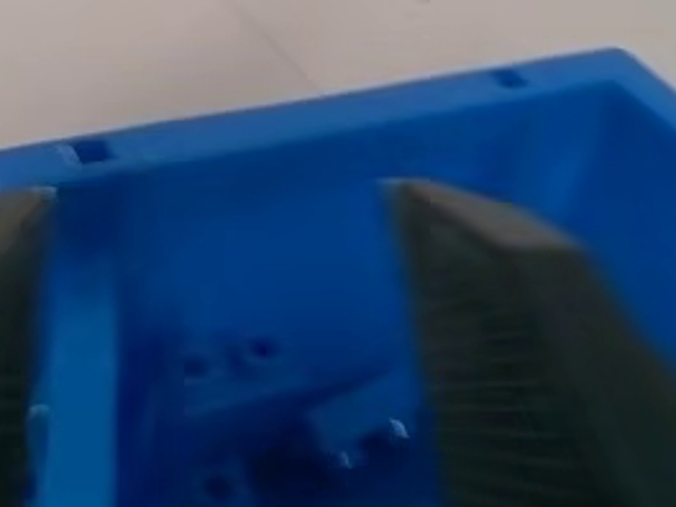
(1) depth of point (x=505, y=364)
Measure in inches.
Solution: 3.0 inches
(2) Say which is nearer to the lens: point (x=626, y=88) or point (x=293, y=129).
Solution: Point (x=293, y=129)
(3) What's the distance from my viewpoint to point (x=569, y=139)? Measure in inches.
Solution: 8.7 inches
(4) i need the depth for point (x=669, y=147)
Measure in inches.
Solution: 8.2 inches
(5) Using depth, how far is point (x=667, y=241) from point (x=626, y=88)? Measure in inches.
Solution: 1.3 inches
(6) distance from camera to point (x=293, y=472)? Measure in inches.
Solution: 8.5 inches
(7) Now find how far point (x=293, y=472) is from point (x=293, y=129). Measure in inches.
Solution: 3.0 inches
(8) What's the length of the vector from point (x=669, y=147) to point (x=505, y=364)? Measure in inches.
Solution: 5.7 inches
